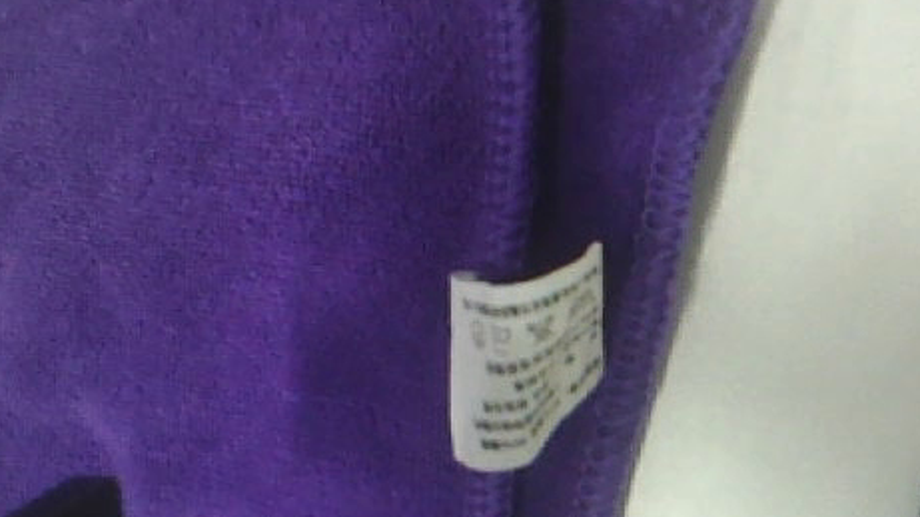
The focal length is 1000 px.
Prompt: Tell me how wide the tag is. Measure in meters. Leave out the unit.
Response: 0.021

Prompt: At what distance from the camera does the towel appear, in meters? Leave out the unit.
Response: 0.162

